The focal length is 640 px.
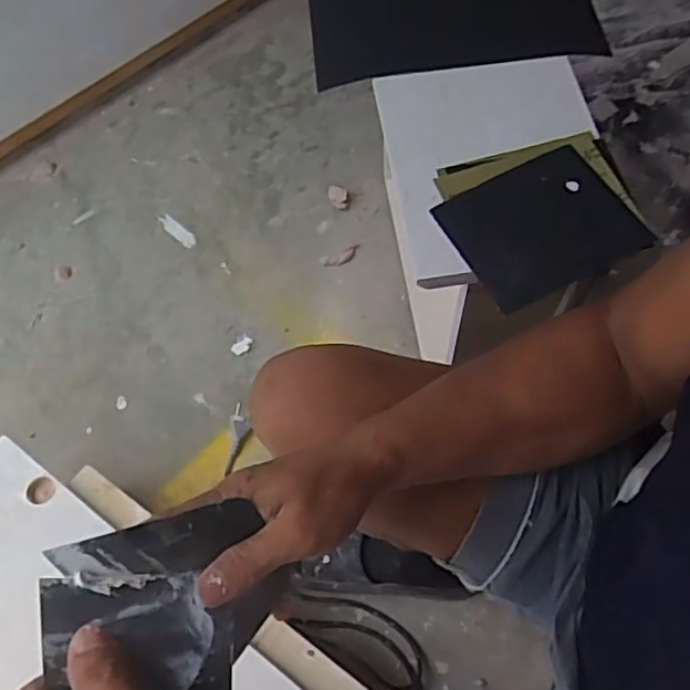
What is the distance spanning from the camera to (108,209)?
1.153 metres

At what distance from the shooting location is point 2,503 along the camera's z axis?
2.558 ft

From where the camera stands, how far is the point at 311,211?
1.123m

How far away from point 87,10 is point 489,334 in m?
1.071

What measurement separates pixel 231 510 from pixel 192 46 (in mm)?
1219

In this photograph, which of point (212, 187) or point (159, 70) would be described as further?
point (159, 70)

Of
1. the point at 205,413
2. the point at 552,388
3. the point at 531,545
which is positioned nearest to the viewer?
the point at 552,388

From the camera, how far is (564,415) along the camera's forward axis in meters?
0.427

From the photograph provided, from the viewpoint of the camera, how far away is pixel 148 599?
34.4 cm

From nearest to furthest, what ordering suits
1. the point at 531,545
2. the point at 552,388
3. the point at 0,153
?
the point at 552,388
the point at 531,545
the point at 0,153

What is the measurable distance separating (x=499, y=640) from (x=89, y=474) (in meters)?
0.559

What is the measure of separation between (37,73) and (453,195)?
1101 mm

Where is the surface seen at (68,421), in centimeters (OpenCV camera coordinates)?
(-42.4, 11.7, 98.6)

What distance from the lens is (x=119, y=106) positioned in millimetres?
1252

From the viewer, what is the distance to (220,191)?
3.774ft

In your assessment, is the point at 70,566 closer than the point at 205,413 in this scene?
Yes

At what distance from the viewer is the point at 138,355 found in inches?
40.04

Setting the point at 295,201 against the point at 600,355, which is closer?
the point at 600,355

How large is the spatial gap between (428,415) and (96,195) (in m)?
0.981

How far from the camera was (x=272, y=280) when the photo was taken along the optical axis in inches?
42.02

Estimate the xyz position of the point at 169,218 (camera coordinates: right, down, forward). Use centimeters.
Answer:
(-30.8, -22.3, 113.2)

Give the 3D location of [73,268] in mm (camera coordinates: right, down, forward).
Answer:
(-471, -134, 1117)

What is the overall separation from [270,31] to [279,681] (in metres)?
1.210
